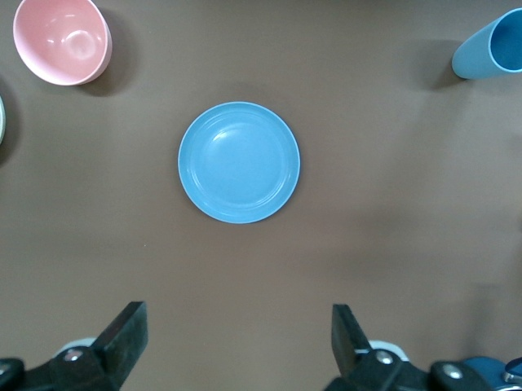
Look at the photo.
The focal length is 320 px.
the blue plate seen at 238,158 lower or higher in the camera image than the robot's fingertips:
Higher.
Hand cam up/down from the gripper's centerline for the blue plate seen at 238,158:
Up.
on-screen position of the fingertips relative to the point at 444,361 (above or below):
Above.
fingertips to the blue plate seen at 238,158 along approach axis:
38 cm.
